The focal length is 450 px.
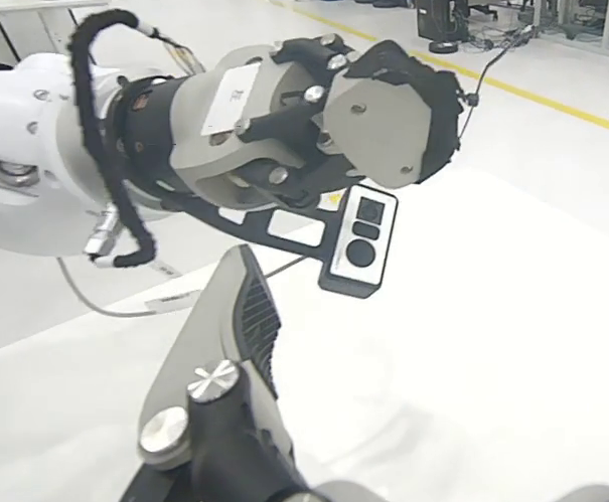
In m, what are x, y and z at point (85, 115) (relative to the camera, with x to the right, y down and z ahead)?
(-0.071, -0.049, 0.194)

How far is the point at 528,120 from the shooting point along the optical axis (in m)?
2.254

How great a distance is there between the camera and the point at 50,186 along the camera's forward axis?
0.900 feet

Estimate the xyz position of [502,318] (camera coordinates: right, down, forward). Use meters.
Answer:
(0.185, 0.066, 0.399)

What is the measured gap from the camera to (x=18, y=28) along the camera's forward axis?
280.8 cm

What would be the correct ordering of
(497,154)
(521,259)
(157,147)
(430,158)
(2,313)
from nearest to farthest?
(430,158), (157,147), (521,259), (2,313), (497,154)

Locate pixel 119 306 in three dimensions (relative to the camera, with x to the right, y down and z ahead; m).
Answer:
(-0.160, 0.050, 0.532)

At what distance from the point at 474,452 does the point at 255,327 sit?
0.892ft

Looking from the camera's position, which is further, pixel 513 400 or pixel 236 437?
pixel 513 400

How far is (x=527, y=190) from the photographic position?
1.733 m

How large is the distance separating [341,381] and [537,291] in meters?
0.210

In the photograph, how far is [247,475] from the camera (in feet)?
0.248

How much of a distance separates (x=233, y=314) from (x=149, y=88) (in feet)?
0.590

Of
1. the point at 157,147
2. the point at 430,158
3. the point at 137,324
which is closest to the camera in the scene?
the point at 430,158

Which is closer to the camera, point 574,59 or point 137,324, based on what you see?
point 137,324

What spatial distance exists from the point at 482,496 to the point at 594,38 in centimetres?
427.2

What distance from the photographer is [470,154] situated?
2.057 meters

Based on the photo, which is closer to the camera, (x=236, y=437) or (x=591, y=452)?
(x=236, y=437)

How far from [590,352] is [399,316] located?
0.180 m

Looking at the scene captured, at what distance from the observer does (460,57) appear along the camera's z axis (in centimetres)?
326.8

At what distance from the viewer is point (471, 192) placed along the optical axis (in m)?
0.587

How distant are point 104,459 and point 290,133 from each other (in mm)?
304

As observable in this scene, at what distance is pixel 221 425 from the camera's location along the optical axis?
86 mm
